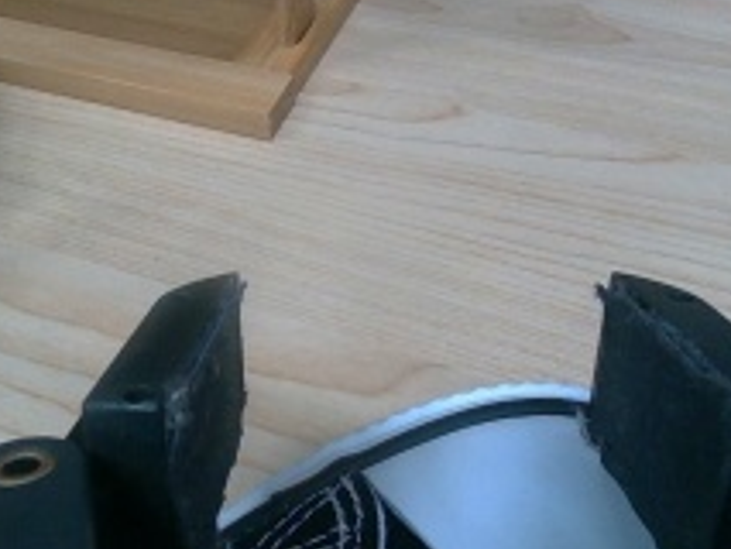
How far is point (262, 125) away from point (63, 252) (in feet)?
0.22

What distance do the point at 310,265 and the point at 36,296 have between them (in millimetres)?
67

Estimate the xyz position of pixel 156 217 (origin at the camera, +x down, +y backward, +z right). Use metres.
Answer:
(-0.015, -0.198, -0.056)

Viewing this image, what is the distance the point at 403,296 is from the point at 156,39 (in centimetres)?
13.0

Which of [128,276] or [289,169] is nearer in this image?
[128,276]

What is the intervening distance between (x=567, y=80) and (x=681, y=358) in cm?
18.5

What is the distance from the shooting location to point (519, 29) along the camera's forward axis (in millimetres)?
269

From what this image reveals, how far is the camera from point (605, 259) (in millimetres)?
194

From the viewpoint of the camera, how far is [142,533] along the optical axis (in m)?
0.07

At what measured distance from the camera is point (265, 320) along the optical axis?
17.6cm

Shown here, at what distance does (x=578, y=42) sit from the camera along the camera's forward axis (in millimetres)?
264

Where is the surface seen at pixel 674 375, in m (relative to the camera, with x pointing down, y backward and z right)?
(0.011, -0.082, 0.034)

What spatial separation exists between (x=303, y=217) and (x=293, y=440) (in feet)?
0.22

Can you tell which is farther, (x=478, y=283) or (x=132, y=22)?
(x=132, y=22)

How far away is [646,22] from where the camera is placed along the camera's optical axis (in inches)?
10.83

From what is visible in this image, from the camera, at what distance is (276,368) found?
6.56 inches

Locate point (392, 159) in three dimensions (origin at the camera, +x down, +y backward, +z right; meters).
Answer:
(-0.033, -0.218, 0.008)

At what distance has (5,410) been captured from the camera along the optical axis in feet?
0.51

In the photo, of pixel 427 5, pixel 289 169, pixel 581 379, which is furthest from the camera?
pixel 427 5

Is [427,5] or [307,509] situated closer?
[307,509]

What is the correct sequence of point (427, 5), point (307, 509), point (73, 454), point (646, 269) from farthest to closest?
point (427, 5), point (646, 269), point (307, 509), point (73, 454)

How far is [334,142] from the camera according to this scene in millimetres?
222

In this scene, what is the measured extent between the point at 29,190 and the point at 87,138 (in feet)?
0.08
